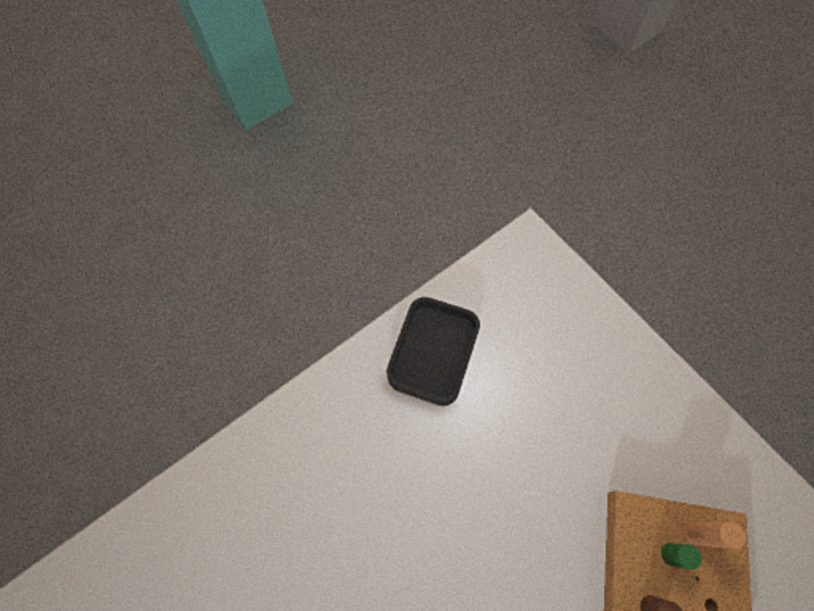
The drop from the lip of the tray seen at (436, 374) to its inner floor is 0.7 inches.
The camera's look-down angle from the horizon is 68°.
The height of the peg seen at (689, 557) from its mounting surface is 1.4 inches.
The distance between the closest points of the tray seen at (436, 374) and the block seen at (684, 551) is 7.0 inches.
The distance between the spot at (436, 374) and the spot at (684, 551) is 11.0 inches.
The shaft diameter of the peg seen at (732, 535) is 0.8 inches.
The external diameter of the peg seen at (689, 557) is 0.8 inches.
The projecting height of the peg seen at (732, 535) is 2.3 inches.
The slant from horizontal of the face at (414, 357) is 0°.
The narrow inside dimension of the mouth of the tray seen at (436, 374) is 2.8 inches.
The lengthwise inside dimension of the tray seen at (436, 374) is 3.9 inches.
